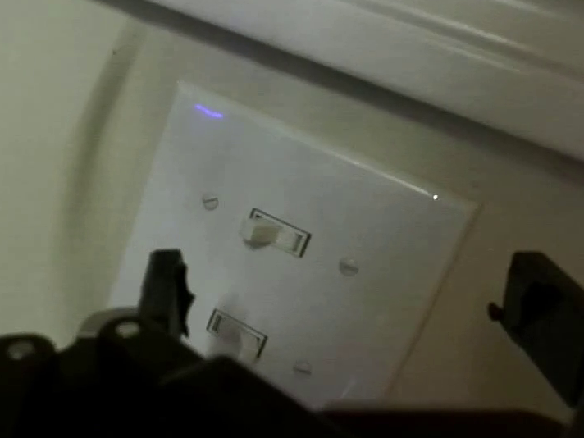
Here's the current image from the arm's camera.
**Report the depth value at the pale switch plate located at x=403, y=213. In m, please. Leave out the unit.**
0.220

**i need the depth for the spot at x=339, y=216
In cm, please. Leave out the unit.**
22.7

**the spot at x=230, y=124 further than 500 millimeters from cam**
No.

